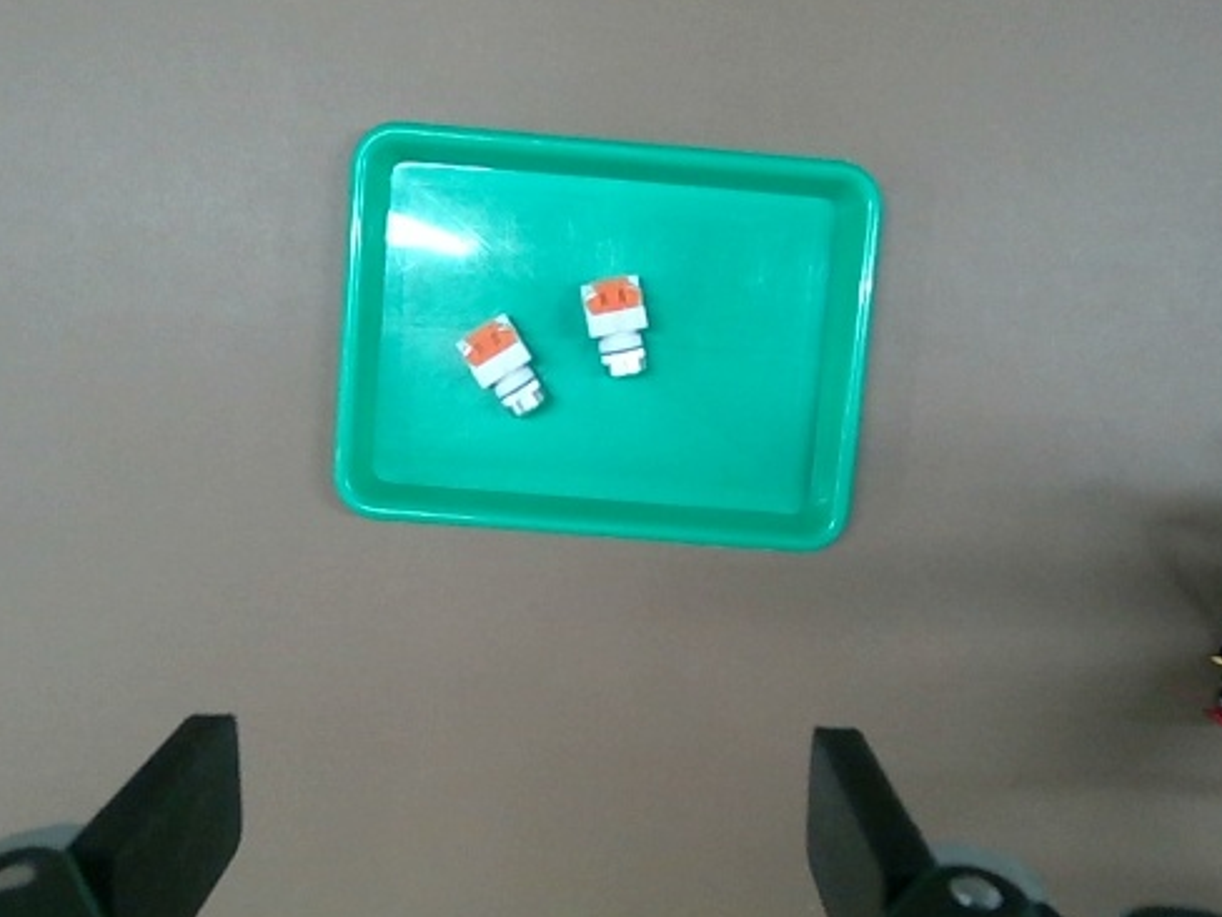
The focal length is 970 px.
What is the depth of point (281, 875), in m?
0.683
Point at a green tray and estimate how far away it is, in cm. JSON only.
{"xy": [724, 444], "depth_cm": 65.8}
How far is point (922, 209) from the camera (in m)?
0.646
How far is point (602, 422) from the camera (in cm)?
65.5
